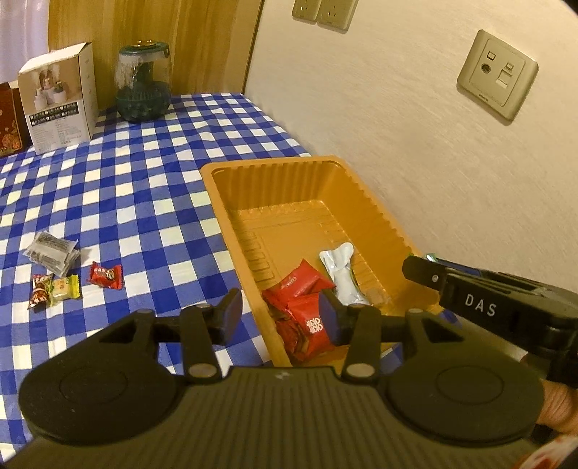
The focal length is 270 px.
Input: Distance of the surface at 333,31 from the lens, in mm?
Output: Around 382 mm
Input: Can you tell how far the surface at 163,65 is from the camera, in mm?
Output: Around 430 mm
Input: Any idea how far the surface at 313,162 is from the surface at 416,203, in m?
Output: Around 0.164 m
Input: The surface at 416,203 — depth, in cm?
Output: Around 35.5 cm
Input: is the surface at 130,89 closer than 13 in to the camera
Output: No
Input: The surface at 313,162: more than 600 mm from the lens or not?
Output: No
